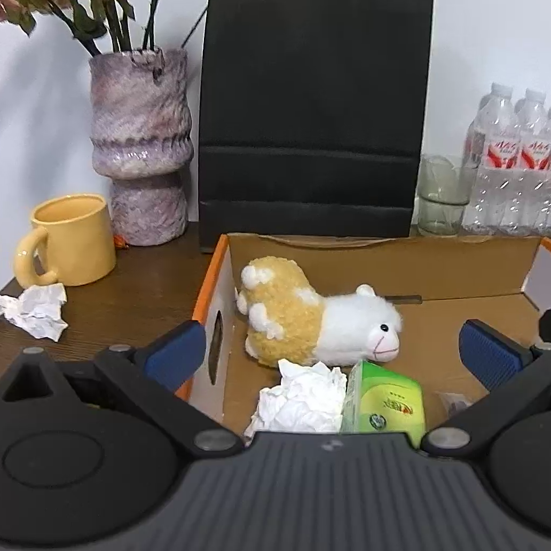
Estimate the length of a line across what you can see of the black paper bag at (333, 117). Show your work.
Physical span ≈ 25.1 cm
Edges: (199, 110), (423, 123)
Apparent span = √((423 - 199)² + (123 - 110)²) = 224 px
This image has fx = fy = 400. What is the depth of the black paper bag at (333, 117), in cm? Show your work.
Depth = focal length · physical span / apparent span = 400 · 25.1 / 224 = 44.8 cm
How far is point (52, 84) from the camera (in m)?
0.47
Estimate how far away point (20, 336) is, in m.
0.28
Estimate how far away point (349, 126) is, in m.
0.44
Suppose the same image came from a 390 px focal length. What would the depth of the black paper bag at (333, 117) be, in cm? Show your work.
Depth = focal length · physical span / apparent span = 390 · 25.1 / 224 = 43.7 cm
